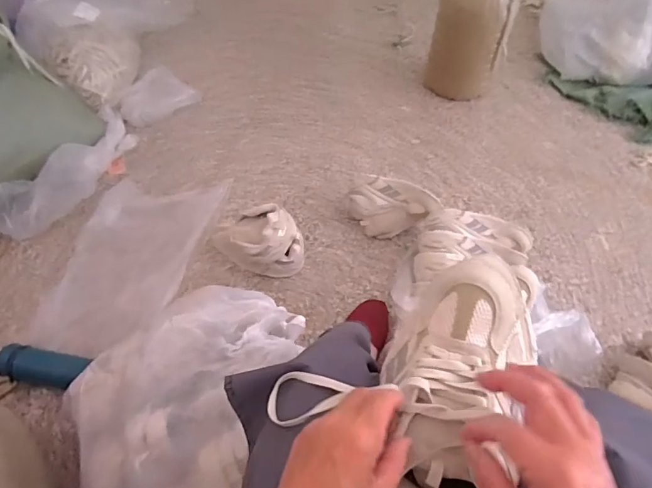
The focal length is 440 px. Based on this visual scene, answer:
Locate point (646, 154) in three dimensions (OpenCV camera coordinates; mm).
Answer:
(842, -235, 1151)

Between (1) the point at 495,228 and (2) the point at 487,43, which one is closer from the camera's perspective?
(1) the point at 495,228

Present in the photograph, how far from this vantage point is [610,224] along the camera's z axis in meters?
1.02

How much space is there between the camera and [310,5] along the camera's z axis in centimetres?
162.7

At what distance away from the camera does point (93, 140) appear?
3.620 feet

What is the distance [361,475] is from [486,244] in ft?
2.32

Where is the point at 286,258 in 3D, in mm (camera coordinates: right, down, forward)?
(-83, 31, 931)

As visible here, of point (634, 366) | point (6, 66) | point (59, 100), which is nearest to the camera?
point (634, 366)

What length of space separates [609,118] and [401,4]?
0.79 metres

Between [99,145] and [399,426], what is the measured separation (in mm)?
1043

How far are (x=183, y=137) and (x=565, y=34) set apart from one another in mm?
1112

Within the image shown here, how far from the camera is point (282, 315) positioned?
2.343 feet

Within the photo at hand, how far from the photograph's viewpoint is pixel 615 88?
1.28 m

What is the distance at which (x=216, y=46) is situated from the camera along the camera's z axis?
1439mm

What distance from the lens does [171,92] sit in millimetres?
1214

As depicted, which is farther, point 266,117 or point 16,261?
point 266,117

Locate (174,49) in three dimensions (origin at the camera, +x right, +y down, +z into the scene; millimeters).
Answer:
(-473, -611, 1373)

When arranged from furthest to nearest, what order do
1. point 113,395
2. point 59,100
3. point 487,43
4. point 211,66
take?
1. point 211,66
2. point 487,43
3. point 59,100
4. point 113,395

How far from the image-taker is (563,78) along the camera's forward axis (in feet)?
4.31

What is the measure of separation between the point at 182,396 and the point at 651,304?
93.8cm

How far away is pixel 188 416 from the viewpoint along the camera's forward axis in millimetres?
627

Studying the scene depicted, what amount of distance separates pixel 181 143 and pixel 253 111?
0.751 ft

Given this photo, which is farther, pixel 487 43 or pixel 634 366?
pixel 487 43
